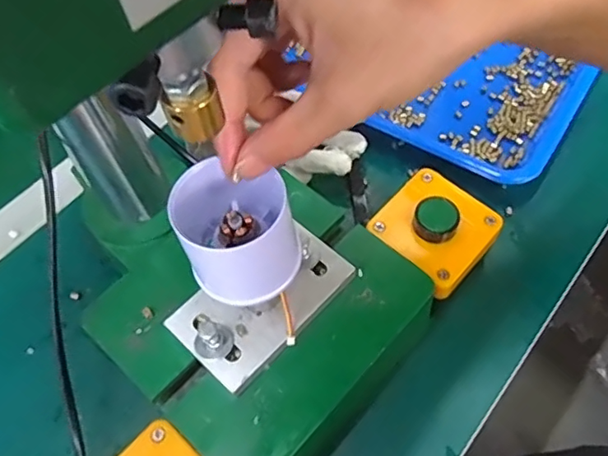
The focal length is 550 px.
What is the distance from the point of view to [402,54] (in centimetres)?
19.9

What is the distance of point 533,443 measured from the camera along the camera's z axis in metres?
0.99

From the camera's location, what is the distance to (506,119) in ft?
1.50

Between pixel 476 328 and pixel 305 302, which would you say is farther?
pixel 476 328

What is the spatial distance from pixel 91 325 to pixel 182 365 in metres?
0.06

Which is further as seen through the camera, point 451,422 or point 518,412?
point 518,412

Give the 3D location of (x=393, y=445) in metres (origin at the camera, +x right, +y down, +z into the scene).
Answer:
(0.055, 0.134, 0.338)

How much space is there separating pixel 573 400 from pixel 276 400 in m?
0.89

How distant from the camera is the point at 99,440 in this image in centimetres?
35.8

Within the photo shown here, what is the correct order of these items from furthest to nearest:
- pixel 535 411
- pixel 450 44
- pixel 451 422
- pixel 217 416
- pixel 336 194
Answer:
pixel 535 411
pixel 336 194
pixel 451 422
pixel 217 416
pixel 450 44

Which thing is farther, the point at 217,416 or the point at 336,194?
the point at 336,194

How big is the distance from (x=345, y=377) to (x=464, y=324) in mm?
108

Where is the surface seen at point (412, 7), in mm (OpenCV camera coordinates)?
(38, -77, 192)

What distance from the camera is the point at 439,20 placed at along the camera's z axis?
0.20 metres

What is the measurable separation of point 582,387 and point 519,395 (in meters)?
0.11

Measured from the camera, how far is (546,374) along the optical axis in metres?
1.01

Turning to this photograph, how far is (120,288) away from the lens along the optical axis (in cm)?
35.1

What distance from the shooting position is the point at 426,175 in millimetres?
376

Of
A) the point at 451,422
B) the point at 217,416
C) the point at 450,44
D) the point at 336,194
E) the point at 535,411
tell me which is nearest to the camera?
the point at 450,44

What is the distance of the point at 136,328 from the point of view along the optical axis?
33.1 cm

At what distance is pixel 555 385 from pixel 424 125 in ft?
2.47

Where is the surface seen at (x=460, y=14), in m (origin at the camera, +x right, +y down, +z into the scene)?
(0.057, -0.077, 0.197)

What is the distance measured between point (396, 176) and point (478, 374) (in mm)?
171
